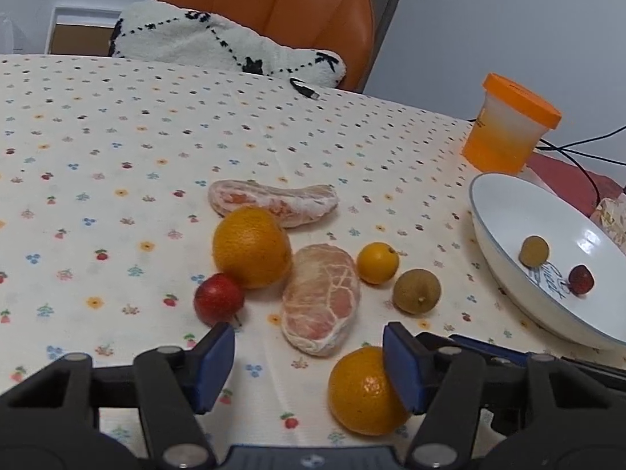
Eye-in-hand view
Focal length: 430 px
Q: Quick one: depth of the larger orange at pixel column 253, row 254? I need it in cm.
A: I'd estimate 19.5 centimeters.
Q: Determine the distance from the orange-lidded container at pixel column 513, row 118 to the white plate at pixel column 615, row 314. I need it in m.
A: The distance is about 0.237 meters.
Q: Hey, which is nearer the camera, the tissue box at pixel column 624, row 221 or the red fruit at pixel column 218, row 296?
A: Going with the red fruit.
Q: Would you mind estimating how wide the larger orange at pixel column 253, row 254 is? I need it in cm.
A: 3.7 centimeters or so.
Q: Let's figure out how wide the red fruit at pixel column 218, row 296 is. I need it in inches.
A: Looks like 0.8 inches.
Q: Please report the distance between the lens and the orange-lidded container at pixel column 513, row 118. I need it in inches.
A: 16.6 inches, roughly.
